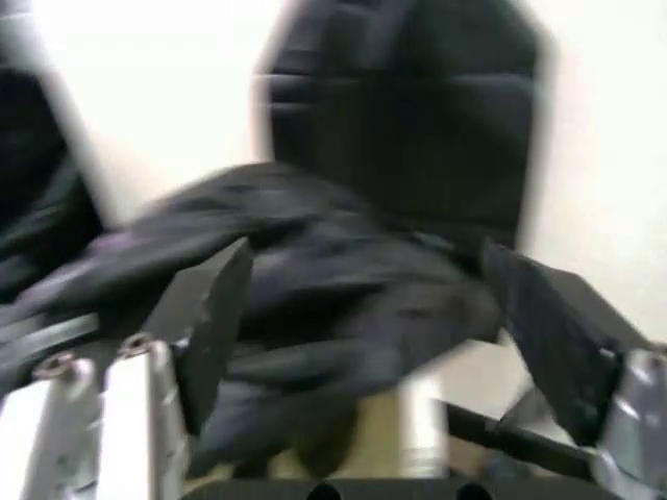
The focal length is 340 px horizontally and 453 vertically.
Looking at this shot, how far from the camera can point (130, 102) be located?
1.799 feet

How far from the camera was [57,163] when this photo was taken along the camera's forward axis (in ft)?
2.079

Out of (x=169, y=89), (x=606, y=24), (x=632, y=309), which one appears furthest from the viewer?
(x=169, y=89)

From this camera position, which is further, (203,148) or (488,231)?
(203,148)

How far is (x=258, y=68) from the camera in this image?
424 mm

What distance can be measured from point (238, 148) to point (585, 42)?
1.340 feet

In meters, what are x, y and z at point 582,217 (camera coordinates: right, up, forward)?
(0.256, 0.026, 0.337)

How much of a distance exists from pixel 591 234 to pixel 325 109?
0.297 metres

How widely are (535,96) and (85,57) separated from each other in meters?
0.644

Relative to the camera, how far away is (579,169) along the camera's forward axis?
321 millimetres

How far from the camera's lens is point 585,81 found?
292mm

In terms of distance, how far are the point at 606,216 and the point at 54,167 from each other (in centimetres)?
84.7

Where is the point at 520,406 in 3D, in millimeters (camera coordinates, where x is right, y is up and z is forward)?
(277, -168, 484)

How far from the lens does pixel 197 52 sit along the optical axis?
45.3cm

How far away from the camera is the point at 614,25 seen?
26.9 centimetres

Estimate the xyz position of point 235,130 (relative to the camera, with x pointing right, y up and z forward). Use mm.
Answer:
(-134, 130, 483)

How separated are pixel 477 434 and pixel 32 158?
0.848 meters

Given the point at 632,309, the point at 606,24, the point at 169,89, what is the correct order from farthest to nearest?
the point at 169,89, the point at 632,309, the point at 606,24

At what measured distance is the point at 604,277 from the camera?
35.2 cm

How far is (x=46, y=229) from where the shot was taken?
0.620 meters

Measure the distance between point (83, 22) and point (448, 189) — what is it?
1.867 ft

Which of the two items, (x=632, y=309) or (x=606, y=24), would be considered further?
(x=632, y=309)

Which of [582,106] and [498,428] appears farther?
[498,428]
